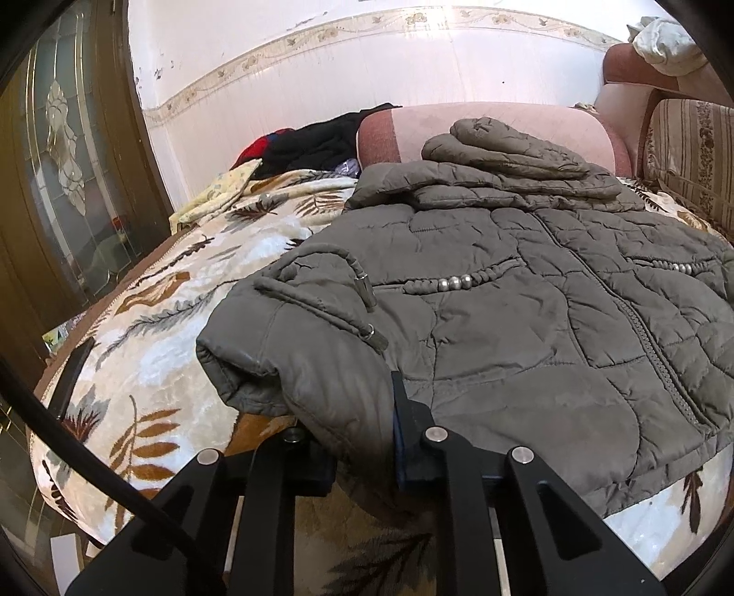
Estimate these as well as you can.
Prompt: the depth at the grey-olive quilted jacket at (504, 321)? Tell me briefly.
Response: The distance between the lens and the grey-olive quilted jacket at (504, 321) is 0.161m.

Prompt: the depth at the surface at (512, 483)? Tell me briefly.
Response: The distance between the lens and the surface at (512, 483) is 0.055m.

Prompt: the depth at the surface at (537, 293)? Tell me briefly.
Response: The distance between the lens and the surface at (537, 293) is 0.172m.

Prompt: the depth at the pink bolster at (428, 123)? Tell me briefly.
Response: The distance between the lens and the pink bolster at (428, 123) is 0.567m.

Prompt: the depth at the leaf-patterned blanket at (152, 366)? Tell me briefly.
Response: The distance between the lens and the leaf-patterned blanket at (152, 366) is 0.217m.

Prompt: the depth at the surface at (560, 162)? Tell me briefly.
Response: The distance between the lens and the surface at (560, 162) is 0.288m.

